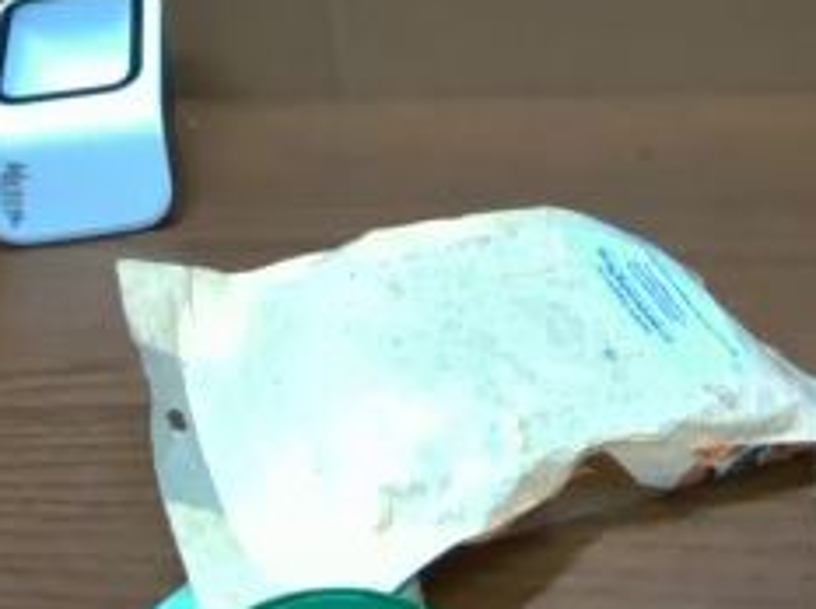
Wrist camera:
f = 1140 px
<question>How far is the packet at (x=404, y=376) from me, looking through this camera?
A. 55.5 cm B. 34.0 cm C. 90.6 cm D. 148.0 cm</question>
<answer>B</answer>
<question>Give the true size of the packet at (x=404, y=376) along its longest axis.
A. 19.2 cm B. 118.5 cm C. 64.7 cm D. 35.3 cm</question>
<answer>A</answer>
